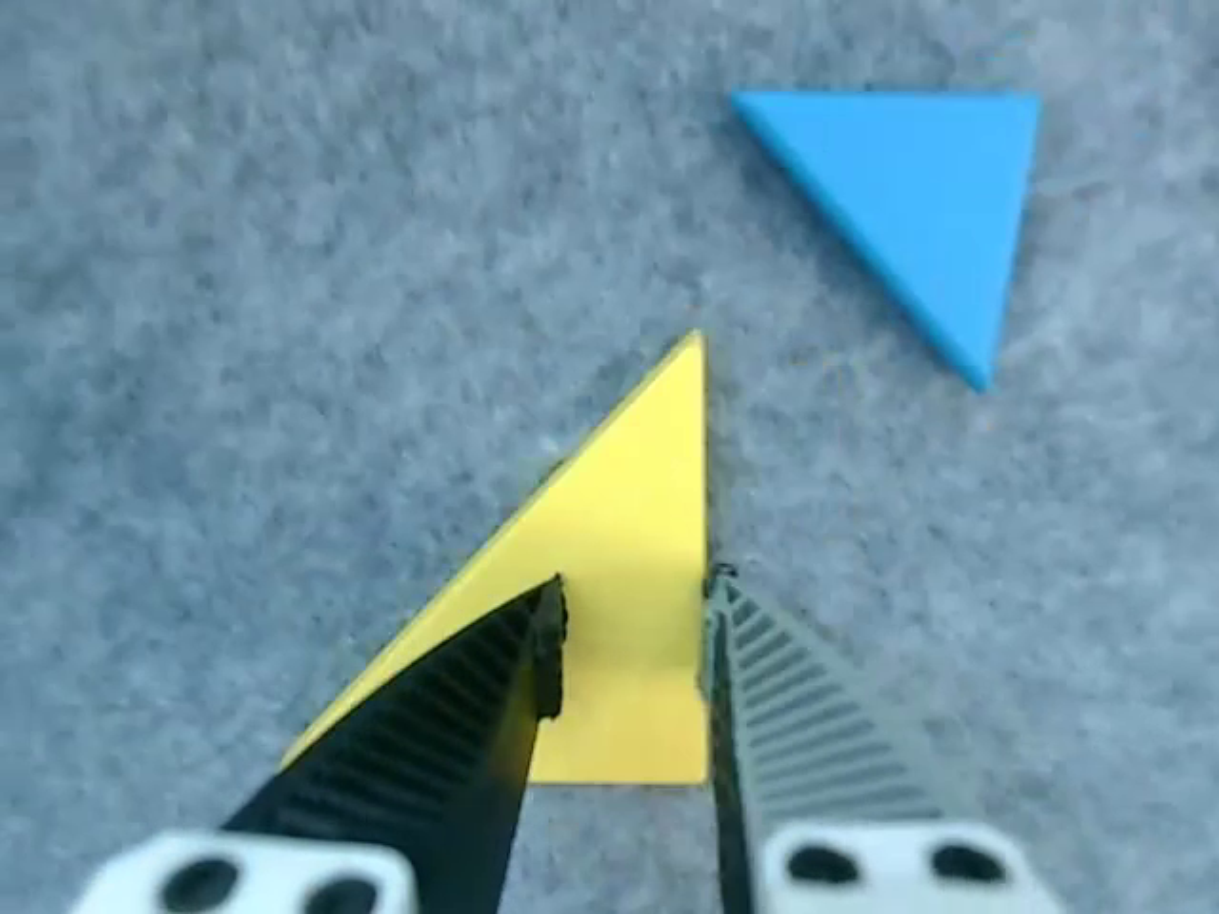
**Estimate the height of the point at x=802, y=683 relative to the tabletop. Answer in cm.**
around 2.5 cm

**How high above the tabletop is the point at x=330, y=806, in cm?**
around 4.5 cm

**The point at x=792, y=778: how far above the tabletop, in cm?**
around 4.2 cm

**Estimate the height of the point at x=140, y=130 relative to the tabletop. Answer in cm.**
around 0.0 cm

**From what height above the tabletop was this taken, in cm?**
around 10.7 cm

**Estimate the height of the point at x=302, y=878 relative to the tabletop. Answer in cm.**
around 5.6 cm

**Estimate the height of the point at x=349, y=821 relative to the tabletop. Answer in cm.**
around 4.6 cm

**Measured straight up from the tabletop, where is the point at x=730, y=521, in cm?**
around 0.0 cm

